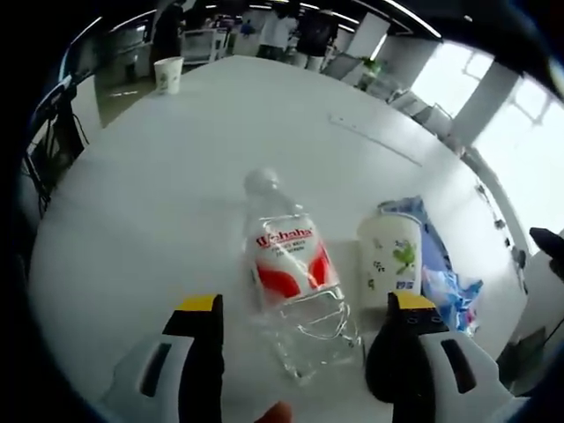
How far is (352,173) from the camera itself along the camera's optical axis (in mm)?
277

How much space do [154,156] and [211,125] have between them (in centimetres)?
10.3

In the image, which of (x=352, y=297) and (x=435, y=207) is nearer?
(x=352, y=297)

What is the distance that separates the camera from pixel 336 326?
0.144 m

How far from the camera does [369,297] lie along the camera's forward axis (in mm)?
137

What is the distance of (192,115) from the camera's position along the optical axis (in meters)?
0.247

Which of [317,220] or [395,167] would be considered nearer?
[317,220]

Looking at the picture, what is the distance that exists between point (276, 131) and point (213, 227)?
19.5 cm

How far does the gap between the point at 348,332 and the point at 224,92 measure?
47.3cm

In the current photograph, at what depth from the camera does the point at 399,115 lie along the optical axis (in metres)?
0.751

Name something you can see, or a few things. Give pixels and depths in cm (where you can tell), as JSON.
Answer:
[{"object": "white tabletop", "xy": [175, 177], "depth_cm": 17.5}, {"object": "water bottle", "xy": [291, 278]}]

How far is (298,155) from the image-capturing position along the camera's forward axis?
0.260 m

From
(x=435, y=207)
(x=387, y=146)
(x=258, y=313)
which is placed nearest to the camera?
(x=258, y=313)

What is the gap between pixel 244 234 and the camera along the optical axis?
16.7 cm

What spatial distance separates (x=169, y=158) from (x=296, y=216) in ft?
0.612

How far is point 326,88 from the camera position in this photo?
1.823ft

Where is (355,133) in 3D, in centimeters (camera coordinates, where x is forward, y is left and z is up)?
(37.5, -12.6, 18.6)

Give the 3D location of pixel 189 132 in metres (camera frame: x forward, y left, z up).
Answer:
(0.222, 0.164, 0.125)
